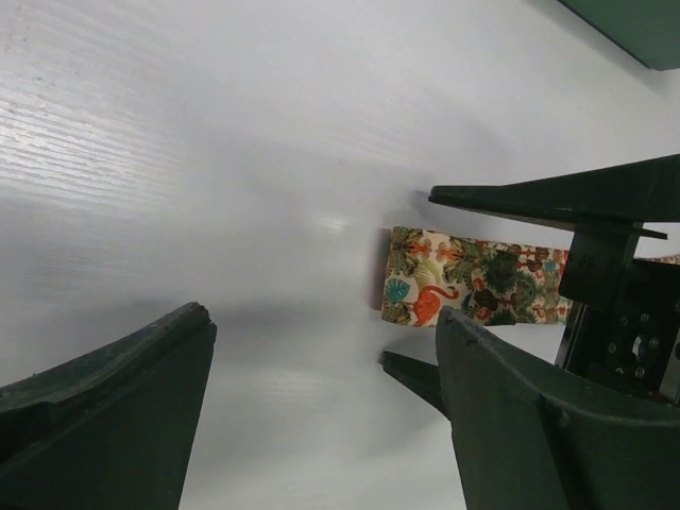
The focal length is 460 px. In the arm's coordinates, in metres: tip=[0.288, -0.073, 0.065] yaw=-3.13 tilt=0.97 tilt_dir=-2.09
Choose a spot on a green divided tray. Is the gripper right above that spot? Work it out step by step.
Green divided tray: at (676, 34)
Where the gripper would land: (245, 287)
Error right in the image ≈ 0.320 m
Error up in the image ≈ 0.162 m
Image right, in the arm's axes = (cos(yaw), sin(yaw)) = (cos(-3.13), sin(-3.13)) = (-1.000, -0.012)
Image up, in the arm's axes = (-sin(yaw), cos(yaw)) = (0.012, -1.000)
Move = error right · image right + error up · image up = 0.320 · (-1.000, -0.012) + 0.162 · (0.012, -1.000) = (-0.318, -0.166) m
New position = tip + move = (0.288, -0.073) + (-0.318, -0.166) = (-0.030, -0.239) m
Length of the move = √((-0.318)² + (-0.166)²) = 0.359 m
Lined up (within 0.02 m)? 0.359 ≥ 0.02, so no
